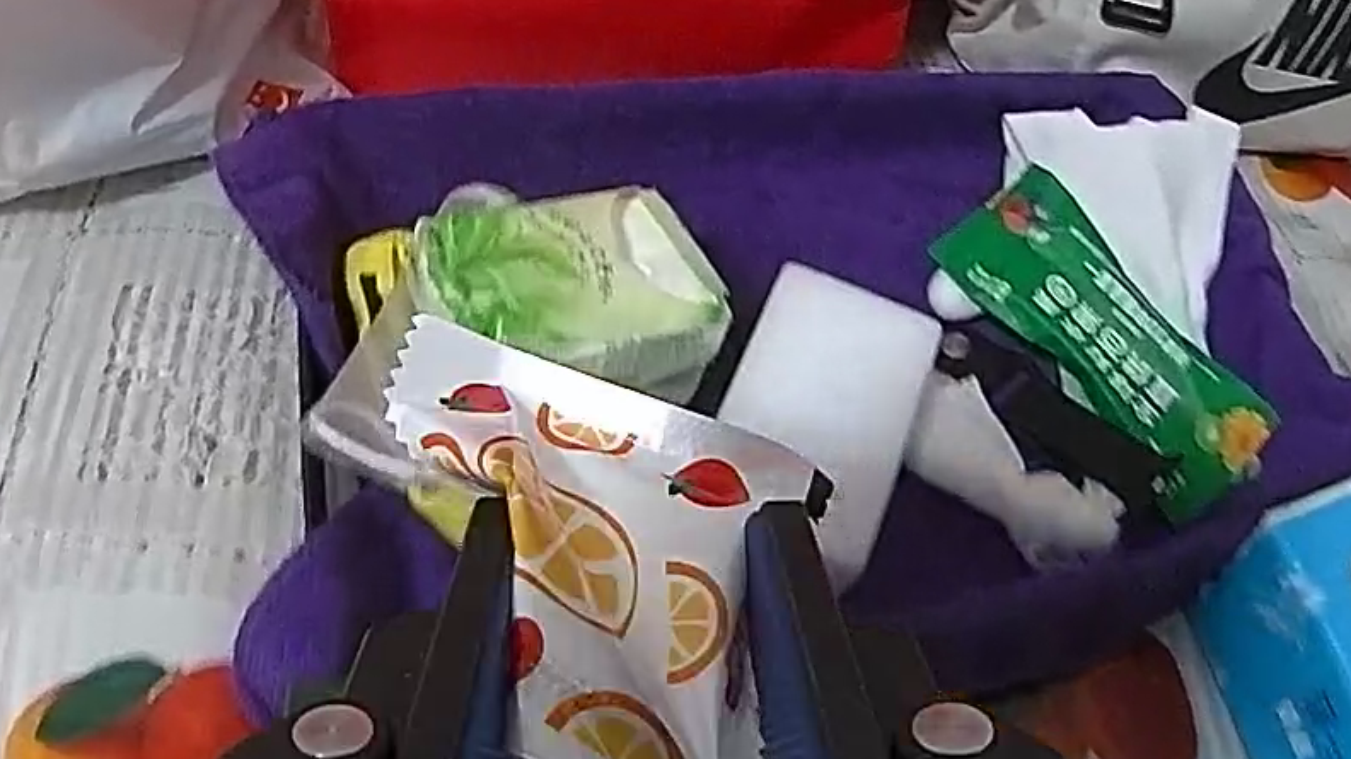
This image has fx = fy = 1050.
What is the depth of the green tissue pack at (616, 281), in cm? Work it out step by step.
Actual size ≈ 8.5 cm
Opposite edges: (430, 216), (731, 321)
Size in pixels = √((731 - 430)² + (321 - 216)²) = 319 px
Depth = focal length · actual size / size in pixels = 1050 · 8.5 / 319 = 28.0 cm
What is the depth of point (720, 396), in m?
0.29
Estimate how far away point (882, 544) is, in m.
0.29
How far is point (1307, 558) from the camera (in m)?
0.23
